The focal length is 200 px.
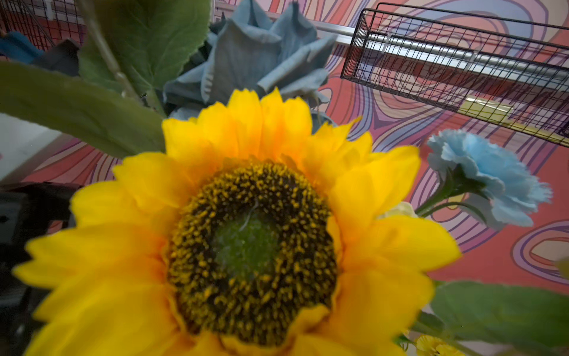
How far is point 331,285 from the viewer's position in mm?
65

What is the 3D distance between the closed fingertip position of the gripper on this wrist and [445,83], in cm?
53.4

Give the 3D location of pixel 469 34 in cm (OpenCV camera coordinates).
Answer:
(37.8, -26.0, 38.9)

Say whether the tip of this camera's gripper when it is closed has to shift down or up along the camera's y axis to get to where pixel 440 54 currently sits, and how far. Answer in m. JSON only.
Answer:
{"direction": "up", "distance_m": 0.277}

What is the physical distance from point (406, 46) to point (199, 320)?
21.27 inches

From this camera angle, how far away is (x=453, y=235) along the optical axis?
1.630 feet

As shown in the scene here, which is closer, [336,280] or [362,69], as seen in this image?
[336,280]

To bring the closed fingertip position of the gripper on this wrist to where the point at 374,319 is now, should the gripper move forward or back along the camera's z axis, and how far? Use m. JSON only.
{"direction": "back", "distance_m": 0.037}

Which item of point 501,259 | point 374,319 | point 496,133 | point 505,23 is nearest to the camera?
point 374,319

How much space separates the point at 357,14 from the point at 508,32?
0.904 ft

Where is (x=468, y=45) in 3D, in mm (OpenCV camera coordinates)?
(381, -244, 395)

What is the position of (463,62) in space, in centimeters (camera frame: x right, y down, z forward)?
(35.9, -20.6, 38.1)

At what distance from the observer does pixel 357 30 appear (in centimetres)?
43.2

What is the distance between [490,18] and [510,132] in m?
0.21

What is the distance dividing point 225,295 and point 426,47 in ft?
1.76

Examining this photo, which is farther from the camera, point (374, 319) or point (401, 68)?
point (401, 68)

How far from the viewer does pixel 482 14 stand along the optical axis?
14.67 inches

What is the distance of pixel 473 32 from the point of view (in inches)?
15.16

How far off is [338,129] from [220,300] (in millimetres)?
70

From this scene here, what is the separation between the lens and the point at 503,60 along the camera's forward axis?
0.36m

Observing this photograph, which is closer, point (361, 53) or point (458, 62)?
point (458, 62)

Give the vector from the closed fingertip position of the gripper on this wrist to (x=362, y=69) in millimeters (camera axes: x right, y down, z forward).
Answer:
(209, -295, 387)

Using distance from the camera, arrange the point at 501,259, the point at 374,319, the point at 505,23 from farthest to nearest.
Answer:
the point at 501,259
the point at 505,23
the point at 374,319

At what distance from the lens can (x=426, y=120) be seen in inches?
18.22

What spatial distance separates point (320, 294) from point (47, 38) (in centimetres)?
53.3

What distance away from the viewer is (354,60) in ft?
1.57

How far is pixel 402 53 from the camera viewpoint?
0.42 m
